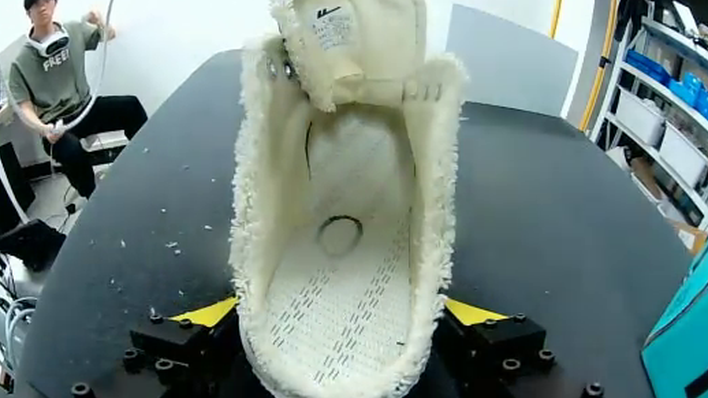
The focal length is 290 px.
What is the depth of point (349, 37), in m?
0.136
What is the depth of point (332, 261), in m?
0.133
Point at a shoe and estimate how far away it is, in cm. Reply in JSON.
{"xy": [345, 224], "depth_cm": 15.6}
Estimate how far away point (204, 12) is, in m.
1.101
